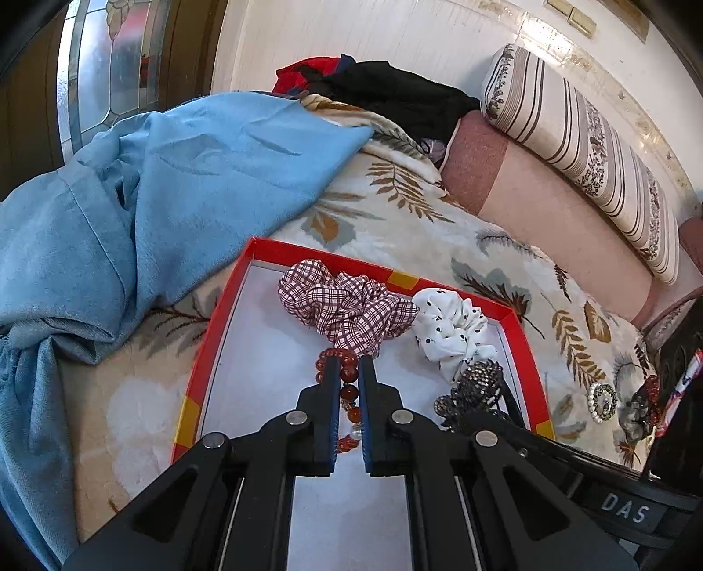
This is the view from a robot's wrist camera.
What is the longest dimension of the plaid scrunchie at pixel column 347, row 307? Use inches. 3.4 in
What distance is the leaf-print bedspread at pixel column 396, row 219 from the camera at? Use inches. 13.2 in
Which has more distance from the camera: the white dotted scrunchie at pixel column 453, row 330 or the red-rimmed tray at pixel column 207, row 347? the white dotted scrunchie
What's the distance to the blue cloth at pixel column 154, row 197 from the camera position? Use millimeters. 176 mm
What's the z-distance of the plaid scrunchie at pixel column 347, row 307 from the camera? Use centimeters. 16.6 cm
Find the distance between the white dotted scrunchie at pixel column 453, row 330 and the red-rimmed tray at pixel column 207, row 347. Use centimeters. 16.5 cm
